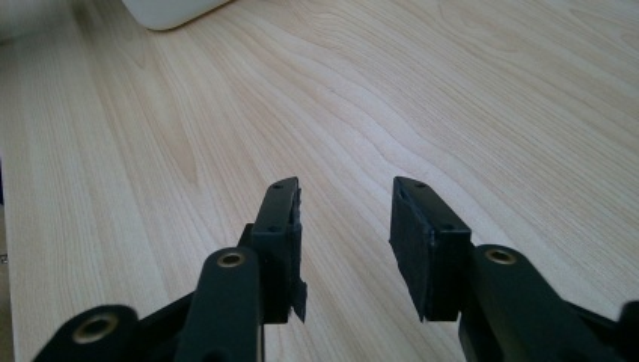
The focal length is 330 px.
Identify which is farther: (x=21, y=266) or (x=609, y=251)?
(x=21, y=266)

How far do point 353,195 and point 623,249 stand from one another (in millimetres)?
131

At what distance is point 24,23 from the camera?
34.2 cm

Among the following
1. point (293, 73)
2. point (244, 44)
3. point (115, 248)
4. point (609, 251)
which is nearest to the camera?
point (609, 251)

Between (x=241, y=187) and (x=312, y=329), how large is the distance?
9.2 centimetres

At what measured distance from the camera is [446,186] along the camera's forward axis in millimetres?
183

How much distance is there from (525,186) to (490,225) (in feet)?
0.10

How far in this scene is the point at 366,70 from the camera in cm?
23.7

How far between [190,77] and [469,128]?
0.21 metres

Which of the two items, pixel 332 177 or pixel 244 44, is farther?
pixel 244 44

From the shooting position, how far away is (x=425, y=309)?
0.08m

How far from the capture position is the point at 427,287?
0.249 feet

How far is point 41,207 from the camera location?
0.22 meters

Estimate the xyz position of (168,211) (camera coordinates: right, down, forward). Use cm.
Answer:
(-9.2, 1.8, 20.0)

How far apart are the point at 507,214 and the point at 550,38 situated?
0.477ft

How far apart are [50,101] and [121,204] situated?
144 mm

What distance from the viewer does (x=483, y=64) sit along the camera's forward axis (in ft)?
0.74

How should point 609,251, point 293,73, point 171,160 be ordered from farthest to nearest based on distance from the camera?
point 293,73
point 171,160
point 609,251

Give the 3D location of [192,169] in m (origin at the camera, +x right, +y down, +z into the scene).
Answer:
(-0.082, -0.008, 0.213)

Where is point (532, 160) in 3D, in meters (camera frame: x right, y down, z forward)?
(0.121, -0.012, 0.183)

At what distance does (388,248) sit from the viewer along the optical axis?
0.17 m

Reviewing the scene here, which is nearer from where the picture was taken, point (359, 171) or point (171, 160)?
point (359, 171)

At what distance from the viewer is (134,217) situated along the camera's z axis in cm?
20.2
